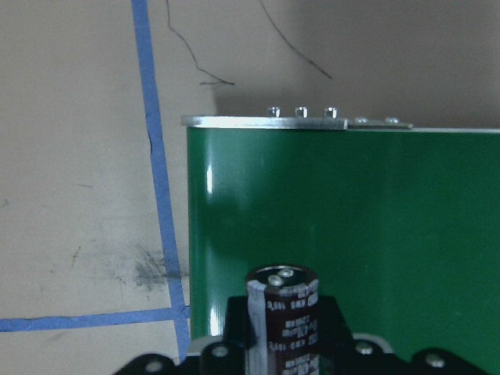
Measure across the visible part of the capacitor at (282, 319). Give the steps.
Actual size ≈ 2.6 cm
Edges: (250, 320), (317, 319)
Size in pixels = √((317 - 250)² + (320 - 319)²) = 67 px
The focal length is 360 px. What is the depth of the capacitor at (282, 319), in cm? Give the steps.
Depth = focal length · actual size / size in pixels = 360 · 2.6 / 67 = 14.0 cm
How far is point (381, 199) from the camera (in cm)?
18.4
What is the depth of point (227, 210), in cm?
18.2
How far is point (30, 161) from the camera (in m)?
0.251
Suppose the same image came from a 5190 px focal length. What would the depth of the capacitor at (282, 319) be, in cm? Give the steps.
Depth = focal length · actual size / size in pixels = 5190 · 2.6 / 67 = 201.4 cm
